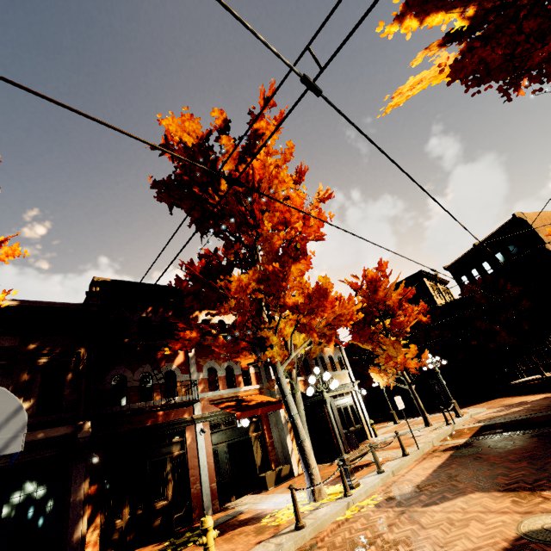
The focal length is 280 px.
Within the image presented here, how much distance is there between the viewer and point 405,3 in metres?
5.66

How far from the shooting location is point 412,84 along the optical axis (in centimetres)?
719

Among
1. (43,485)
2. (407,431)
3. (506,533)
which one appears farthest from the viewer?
(407,431)

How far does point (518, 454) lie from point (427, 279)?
34496 mm

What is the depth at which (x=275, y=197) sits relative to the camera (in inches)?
432

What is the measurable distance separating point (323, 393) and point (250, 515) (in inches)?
173

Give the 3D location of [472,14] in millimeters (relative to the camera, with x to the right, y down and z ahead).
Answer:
(4036, -5361, 5652)

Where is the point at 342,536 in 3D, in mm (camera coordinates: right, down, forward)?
(1441, 5642, 5949)

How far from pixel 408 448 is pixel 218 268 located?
11.0 m

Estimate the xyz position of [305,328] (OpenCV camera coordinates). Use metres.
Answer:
(0.98, 1.74, 9.06)

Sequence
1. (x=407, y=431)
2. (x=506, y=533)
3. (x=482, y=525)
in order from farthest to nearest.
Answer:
(x=407, y=431) > (x=482, y=525) > (x=506, y=533)

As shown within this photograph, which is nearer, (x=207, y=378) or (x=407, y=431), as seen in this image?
(x=207, y=378)

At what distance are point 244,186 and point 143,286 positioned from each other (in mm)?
11248

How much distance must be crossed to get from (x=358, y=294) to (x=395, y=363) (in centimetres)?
455

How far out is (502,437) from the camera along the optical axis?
32.6 feet

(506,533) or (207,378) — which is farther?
(207,378)

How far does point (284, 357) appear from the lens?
9.75m

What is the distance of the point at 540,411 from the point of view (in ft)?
39.9

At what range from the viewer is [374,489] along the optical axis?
8242 millimetres

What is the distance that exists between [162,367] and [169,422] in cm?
222

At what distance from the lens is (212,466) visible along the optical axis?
11.2 metres

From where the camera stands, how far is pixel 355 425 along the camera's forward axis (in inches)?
675

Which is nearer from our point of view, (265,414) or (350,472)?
(350,472)
